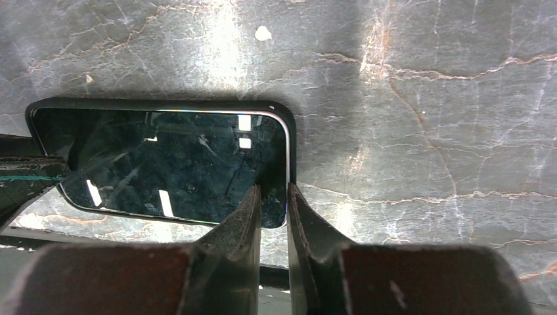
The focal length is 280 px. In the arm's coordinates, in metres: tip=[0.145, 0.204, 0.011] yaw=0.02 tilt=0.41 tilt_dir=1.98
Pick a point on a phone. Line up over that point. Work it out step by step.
Phone: pixel (167, 157)
Spot straight below the gripper: (274, 189)
Gap right in the picture: about -0.059 m
Gap up in the picture: about 0.014 m
Picture right, in the arm's axes = (cos(yaw), sin(yaw)) = (cos(0.02), sin(0.02)) = (1.000, 0.020)
Picture up, in the arm's axes = (-sin(yaw), cos(yaw)) = (-0.020, 1.000)
Move = gap right * picture right + gap up * picture up = -0.059 * (1.000, 0.020) + 0.014 * (-0.020, 1.000) = (-0.059, 0.013) m
Target = tip + move = (0.145, 0.204) + (-0.059, 0.013) = (0.086, 0.217) m
Length of the move = sqrt((-0.059)^2 + 0.013^2) = 0.060 m
Lined up before the move (within 0.02 m)? 0.060 >= 0.02, so no
